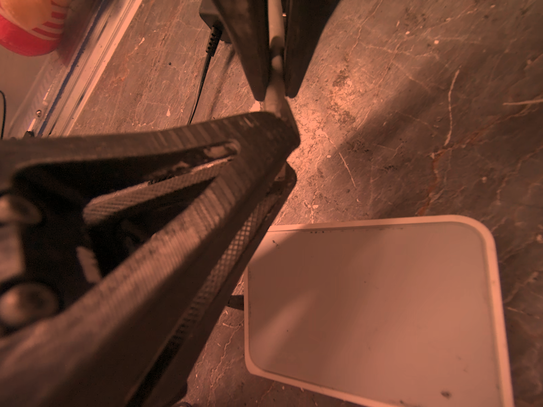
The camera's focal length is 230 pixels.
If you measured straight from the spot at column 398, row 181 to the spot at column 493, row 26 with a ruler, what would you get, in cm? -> 7.2 cm
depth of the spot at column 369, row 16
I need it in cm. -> 12.7 cm
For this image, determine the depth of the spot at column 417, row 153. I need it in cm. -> 10.8 cm
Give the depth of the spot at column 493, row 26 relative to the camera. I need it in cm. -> 10.0 cm
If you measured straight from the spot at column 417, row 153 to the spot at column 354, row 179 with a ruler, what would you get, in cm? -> 3.1 cm
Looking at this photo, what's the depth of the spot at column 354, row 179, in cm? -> 12.1 cm
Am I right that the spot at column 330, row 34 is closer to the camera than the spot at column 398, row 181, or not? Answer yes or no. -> No
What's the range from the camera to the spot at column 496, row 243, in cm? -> 9.1 cm
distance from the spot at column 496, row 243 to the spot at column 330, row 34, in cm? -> 13.1 cm
